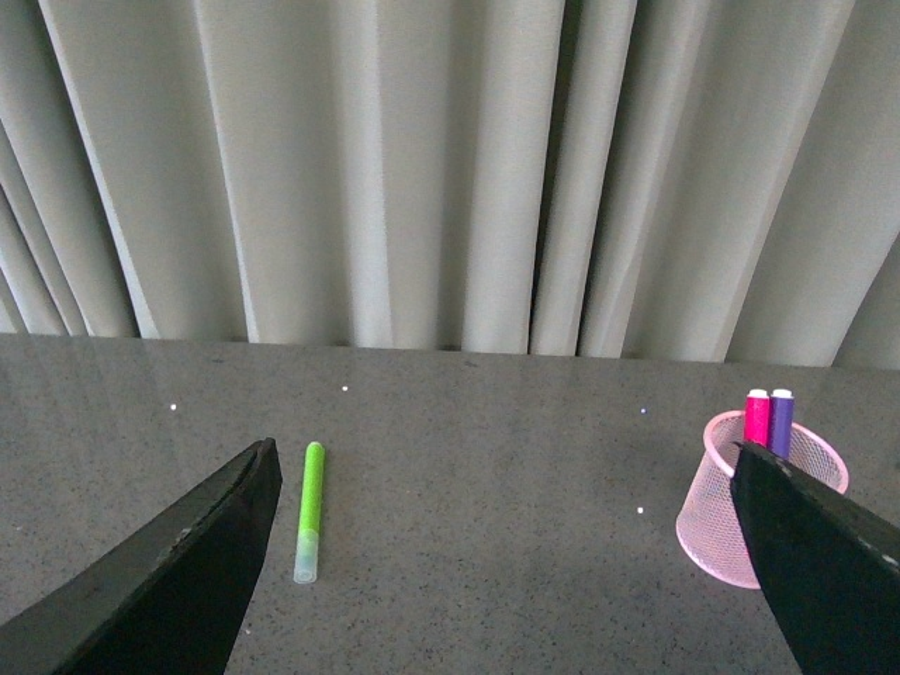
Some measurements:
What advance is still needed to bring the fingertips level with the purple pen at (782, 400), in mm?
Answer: That'd be 233 mm.
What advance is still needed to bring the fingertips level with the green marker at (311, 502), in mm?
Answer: That'd be 242 mm.
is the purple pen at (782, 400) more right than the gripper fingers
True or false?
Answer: true
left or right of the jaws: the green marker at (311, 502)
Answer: Should be left.
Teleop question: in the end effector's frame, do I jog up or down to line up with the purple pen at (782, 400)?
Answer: In the gripper's own frame, pointing straight at the purple pen at (782, 400) requires the gripper to move down.
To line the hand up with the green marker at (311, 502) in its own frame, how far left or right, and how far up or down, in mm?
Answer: It's 117 mm to the left and 257 mm down.
